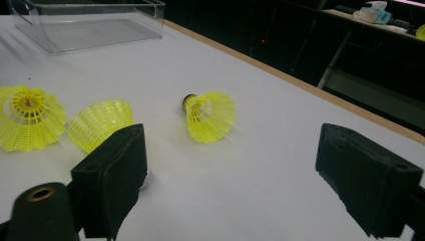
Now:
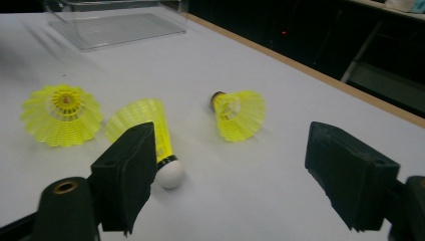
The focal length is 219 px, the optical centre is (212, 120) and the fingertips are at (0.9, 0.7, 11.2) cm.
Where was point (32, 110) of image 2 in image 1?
out of view
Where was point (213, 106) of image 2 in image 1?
[184, 109]
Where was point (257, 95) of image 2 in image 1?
[226, 97]
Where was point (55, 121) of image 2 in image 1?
[15, 124]
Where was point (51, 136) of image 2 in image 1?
[9, 140]
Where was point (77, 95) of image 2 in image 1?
[41, 98]
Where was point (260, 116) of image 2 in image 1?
[230, 118]
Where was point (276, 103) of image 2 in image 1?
[249, 106]
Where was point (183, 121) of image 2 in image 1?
[153, 123]
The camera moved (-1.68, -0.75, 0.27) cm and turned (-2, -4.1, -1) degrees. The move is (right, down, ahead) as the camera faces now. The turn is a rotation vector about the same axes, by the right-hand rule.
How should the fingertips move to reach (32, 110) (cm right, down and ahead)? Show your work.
Match in image 1: out of view, so can't triangulate
Depth ≈ 19.9 cm
Right of the camera = (x - centre x) * depth / focal length = (32 - 212) * 19.9 / 219 = -16.4 cm
Down from the camera = (y - centre y) * depth / focal length = (110 - 120) * 19.9 / 219 = -0.9 cm
From the fingertips = (right, down, depth) - fingertips = (-16.4, -0.9, 19.9) - (0.9, 0.7, 11.2) = (-17.3, -1.6, 8.7) cm
Between the fingers? no
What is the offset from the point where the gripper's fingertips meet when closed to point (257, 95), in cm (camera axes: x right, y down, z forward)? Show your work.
Match in image 1: (226, 97)
Lens distortion: small
Without the rotation = (226, 97) rotated by (2, 4.1, 1) degrees = (242, 89)
Parallax in x = 242 - 257 = -15 px
Pixels from centre = 242 - 212 = 30 px
Depth = (focal length * move right - pixels from centre * move ahead) / parallax = (219 * (-1.68) - 30 * 0.27) / (-15) = (-367.92 - 8.1) / (-15) = -376.02 / (-15) = 25.1 cm
Right of the camera = (x - centre x) * depth / focal length = (257 - 212) * 25.1 / 219 = 5.2 cm
Down from the camera = (y - centre y) * depth / focal length = (95 - 120) * 25.1 / 219 = -2.9 cm
From the fingertips = (right, down, depth) - fingertips = (5.2, -2.9, 25.1) - (0.9, 0.7, 11.2) = (4.3, -3.6, 13.9) cm
Between the fingers? no
